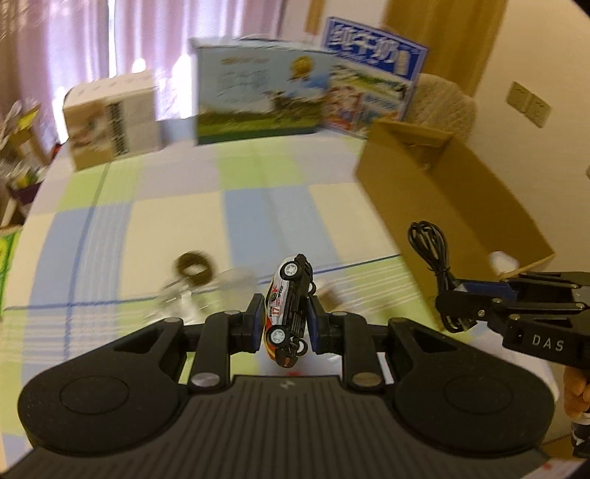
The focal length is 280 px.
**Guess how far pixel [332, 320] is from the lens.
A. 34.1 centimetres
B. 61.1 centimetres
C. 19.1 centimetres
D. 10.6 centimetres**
D

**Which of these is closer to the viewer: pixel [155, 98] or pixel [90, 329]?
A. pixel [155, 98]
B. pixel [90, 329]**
B

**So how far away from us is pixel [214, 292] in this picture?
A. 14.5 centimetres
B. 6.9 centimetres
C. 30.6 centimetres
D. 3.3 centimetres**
C

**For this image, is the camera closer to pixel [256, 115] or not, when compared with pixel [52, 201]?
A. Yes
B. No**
B

